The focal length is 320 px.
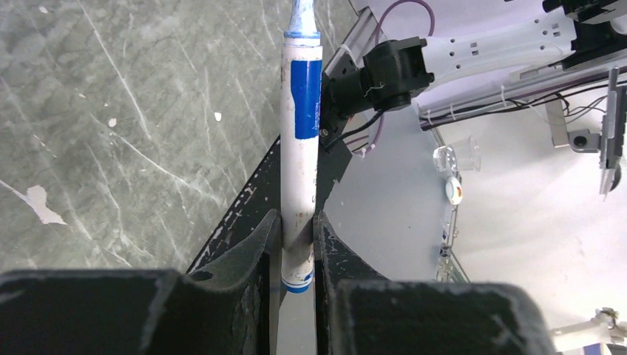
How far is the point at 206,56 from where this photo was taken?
13.83 inches

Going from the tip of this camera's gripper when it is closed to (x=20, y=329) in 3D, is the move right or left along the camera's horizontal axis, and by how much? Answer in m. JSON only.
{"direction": "left", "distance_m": 0.022}

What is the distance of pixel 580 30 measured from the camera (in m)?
0.395

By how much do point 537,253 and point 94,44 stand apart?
172.1 centimetres

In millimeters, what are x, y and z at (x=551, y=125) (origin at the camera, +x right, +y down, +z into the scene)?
(543, -123, 717)

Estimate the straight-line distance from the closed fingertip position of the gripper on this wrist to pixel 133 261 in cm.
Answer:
19.0

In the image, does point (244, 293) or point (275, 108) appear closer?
point (244, 293)

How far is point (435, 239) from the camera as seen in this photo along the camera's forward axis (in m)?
0.745

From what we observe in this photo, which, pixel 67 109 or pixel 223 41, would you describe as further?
pixel 223 41

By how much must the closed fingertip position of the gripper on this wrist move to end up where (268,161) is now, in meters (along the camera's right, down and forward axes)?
(-0.049, -0.039, 0.243)

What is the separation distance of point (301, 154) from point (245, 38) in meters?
0.335

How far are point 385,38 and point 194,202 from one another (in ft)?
1.955

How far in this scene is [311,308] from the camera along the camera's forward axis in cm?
40.5

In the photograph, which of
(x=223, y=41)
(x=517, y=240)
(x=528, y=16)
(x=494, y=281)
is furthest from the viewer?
(x=494, y=281)

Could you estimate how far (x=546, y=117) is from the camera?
71.2 centimetres

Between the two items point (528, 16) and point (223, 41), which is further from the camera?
point (528, 16)

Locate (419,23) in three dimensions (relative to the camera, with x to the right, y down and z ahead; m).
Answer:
(0.226, -0.330, 0.669)

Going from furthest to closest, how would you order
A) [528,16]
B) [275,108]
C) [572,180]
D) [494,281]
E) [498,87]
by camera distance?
[494,281] > [572,180] > [498,87] > [528,16] > [275,108]

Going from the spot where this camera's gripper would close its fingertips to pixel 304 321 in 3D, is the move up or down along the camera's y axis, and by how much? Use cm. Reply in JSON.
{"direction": "down", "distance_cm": 15.7}

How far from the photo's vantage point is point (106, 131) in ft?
0.867

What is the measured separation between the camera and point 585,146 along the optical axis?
0.685 metres

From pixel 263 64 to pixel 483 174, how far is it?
3.225 feet

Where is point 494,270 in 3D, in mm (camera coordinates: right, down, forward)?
(937, 469, 1635)

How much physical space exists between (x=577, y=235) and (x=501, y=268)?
1.426 feet

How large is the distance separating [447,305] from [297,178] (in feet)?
0.310

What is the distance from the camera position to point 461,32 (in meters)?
0.650

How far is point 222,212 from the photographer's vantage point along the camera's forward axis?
334mm
